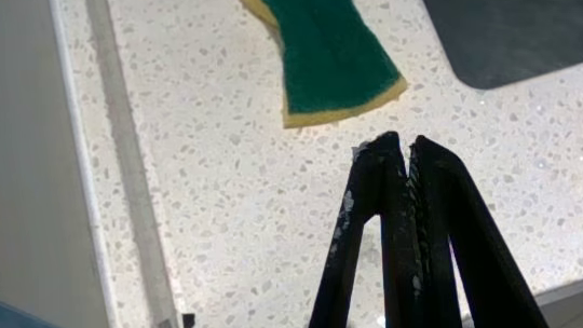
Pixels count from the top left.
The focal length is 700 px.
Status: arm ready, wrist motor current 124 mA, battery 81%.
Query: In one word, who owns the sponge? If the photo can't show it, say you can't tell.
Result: Can't tell.
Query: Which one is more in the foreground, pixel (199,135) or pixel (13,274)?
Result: pixel (13,274)
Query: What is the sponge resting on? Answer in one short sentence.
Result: The sponge is on the speckled white counter.
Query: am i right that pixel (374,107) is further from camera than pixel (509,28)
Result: nope
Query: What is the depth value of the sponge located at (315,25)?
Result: 34.7 cm
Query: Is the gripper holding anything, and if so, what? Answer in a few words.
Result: No, nothing.
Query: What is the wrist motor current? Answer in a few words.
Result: 124 mA.
